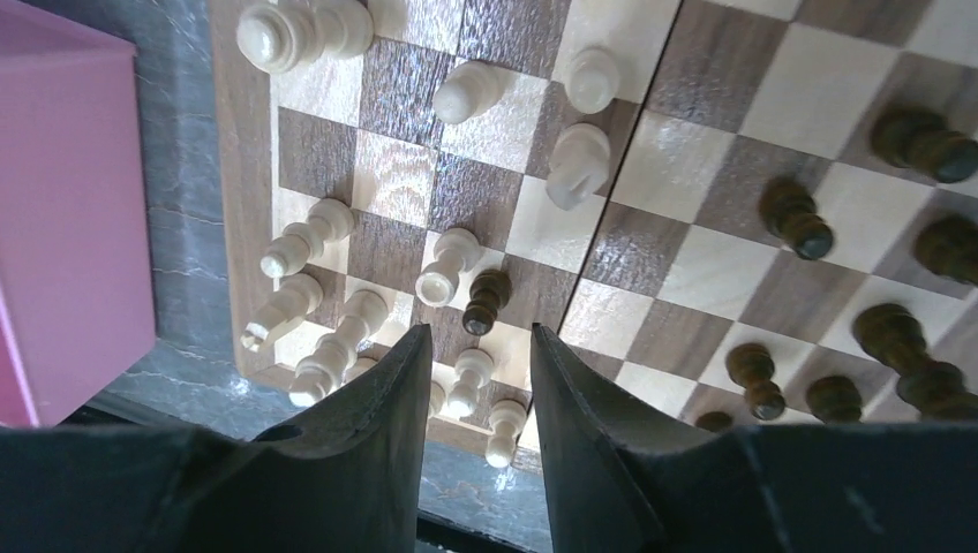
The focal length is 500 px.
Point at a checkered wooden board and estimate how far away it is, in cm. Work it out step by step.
Position in the image: (692, 270)
Opposite edges: (273, 226), (920, 226)
Apparent span = 920 - 273 = 647 px
Physical span ~ 22.3 cm
Distance = focal length * physical span / apparent span = 500 * 22.3 / 647 = 17.2 cm
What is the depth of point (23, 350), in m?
0.198
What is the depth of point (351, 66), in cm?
16.1
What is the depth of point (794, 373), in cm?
18.4
